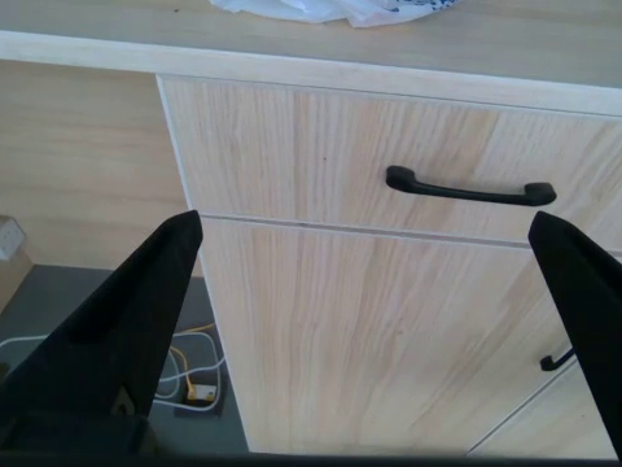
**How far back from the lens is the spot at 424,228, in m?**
about 0.348 m

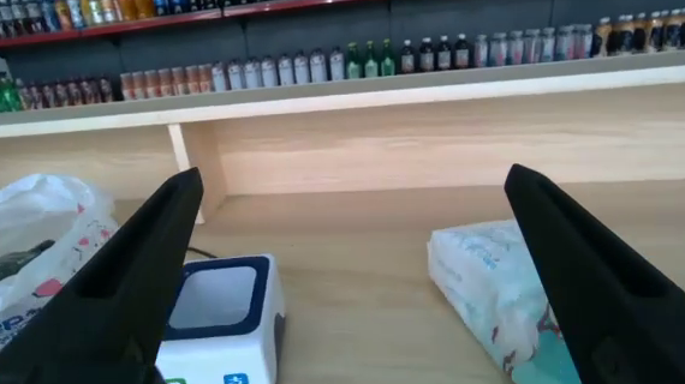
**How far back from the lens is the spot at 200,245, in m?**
about 0.523 m

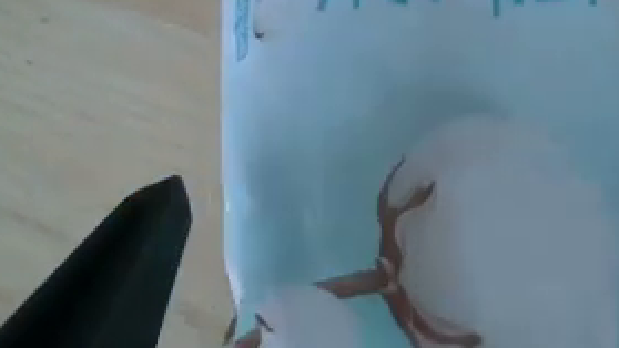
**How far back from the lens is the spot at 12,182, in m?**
about 0.215 m

